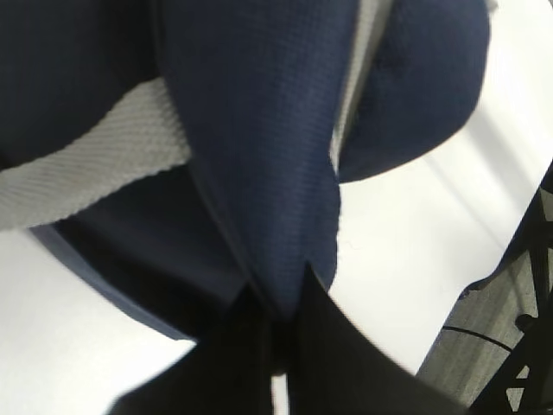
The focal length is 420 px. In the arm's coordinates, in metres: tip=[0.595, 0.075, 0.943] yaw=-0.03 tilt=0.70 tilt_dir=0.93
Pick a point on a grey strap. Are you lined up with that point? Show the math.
Grey strap: at (95, 168)
Going straight down, the gripper lands at: (159, 286)
Offset right in the picture ≈ -0.053 m
Offset up in the picture ≈ 0.031 m
Picture right, in the arm's axes = (cos(yaw), sin(yaw)) = (cos(-0.03), sin(-0.03)) = (1.000, -0.030)
Picture up, in the arm's axes = (-sin(yaw), cos(yaw)) = (0.030, 1.000)
Move = offset right × picture right + offset up × picture up = -0.053 × (1.000, -0.030) + 0.031 × (0.030, 1.000) = (-0.052, 0.033) m
New position = tip + move = (0.595, 0.075) + (-0.052, 0.033) = (0.543, 0.108) m
Length of the move = √((-0.052)² + 0.033²) = 0.062 m
Lined up (within 0.02 m)? 0.062 ≥ 0.02, so no
